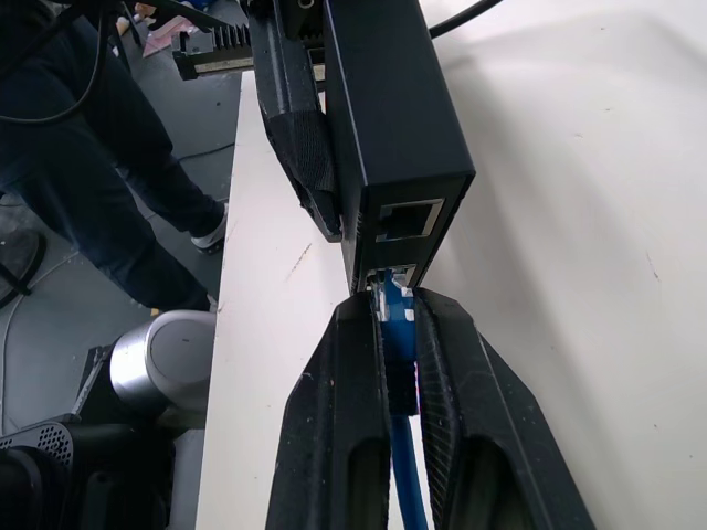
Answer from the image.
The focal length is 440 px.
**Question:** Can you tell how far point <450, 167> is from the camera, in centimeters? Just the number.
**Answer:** 7.2

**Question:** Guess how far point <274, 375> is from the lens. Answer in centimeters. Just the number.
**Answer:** 17.6

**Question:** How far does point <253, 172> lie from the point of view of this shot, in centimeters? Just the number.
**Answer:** 24.8

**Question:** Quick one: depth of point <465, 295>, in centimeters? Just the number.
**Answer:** 17.1

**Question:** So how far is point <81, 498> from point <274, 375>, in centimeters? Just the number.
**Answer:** 17.4

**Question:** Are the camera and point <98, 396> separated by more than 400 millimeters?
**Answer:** no

